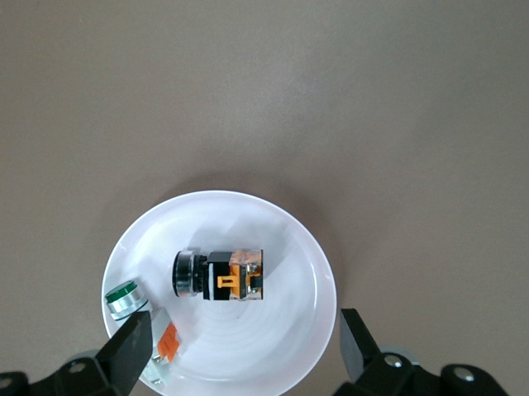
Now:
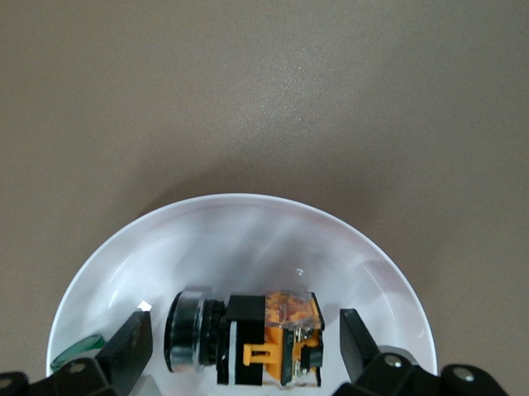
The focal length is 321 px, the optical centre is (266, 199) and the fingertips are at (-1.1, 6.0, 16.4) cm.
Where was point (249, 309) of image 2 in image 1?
[220, 257]
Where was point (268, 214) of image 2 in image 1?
[235, 203]
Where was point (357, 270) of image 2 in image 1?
[289, 237]
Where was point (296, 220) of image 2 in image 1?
[253, 207]
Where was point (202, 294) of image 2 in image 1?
[193, 252]
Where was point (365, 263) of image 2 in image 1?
[294, 232]
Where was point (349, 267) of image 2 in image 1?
[285, 235]
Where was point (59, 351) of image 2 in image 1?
[107, 291]
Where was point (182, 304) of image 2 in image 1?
[181, 258]
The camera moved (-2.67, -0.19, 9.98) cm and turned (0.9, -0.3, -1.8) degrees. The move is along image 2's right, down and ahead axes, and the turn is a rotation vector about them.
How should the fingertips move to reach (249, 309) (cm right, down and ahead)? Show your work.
In image 1: (220, 257)
Lens distortion: small
Corrected for the turn = (220, 257) rotated by (-0.9, 0.3, 1.8) degrees = (220, 261)
Disparity in y = 261 - 309 = -48 px
Pixels from centre = 261 - 199 = 62 px
Depth = (focal length × move down - pixels from centre × move ahead) / disparity = (321 × (-0.19) - 62 × 9.98) / (-48) = (-60.99 - 618.76) / (-48) = -679.75 / (-48) = 14.2 cm
Right of the camera = (x - centre x) × depth / focal length = (249 - 266) × 14.2 / 321 = -0.8 cm
Down from the camera = (y - centre y) × depth / focal length = (309 - 199) × 14.2 / 321 = 4.9 cm
Offset = (right, down, depth) - fingertips = (-0.8, 4.9, 14.2) - (-1.1, 6.0, 16.4) = (0.3, -1.1, -2.2) cm
Between the fingers? maybe
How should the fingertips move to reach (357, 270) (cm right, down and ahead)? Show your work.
In image 1: (289, 237)
Lens distortion: small
Corrected for the turn = (289, 237) rotated by (-0.9, 0.3, 1.8) degrees = (289, 243)
Disparity in x = 289 - 357 = -68 px
Pixels from centre = 289 - 266 = 23 px
Depth = (focal length × move right - pixels from centre × move ahead) / disparity = (321 × (-2.67) - 23 × 9.98) / (-68) = (-857.07 - 229.54) / (-68) = -1086.61 / (-68) = 16.0 cm
Right of the camera = (x - centre x) × depth / focal length = (357 - 266) × 16.0 / 321 = 4.5 cm
Down from the camera = (y - centre y) × depth / focal length = (270 - 199) × 16.0 / 321 = 3.5 cm
Offset = (right, down, depth) - fingertips = (4.5, 3.5, 16.0) - (-1.1, 6.0, 16.4) = (5.6, -2.5, -0.4) cm
Between the fingers? no
